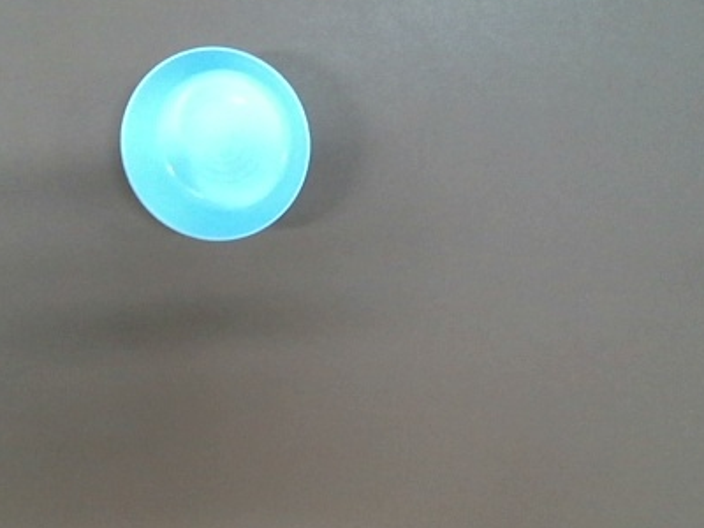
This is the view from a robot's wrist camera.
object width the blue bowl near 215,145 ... 12 centimetres
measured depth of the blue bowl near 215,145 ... 47 centimetres
